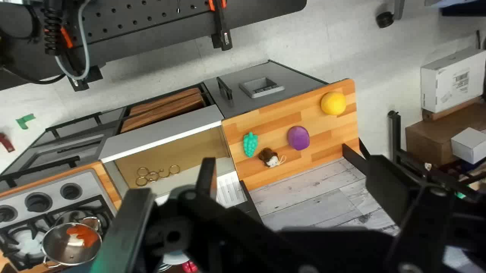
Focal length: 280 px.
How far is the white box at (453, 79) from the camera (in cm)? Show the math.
True span: about 29.7 cm
Edges: (444, 56), (463, 103)
Span in pixels = sqrt((463 - 444)^2 + (103 - 56)^2) = 51 px
Depth = focal length * true span / span in pixels = 280 * 29.7 / 51 = 163.1 cm
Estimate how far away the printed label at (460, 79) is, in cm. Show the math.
True span: about 11.7 cm
Edges: (460, 92), (461, 71)
Span in pixels = sqrt((461 - 460)^2 + (92 - 71)^2) = 21 px
Depth = focal length * true span / span in pixels = 280 * 11.7 / 21 = 156.0 cm
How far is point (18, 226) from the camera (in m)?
0.692
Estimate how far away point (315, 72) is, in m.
1.382
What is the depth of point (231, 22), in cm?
53.3
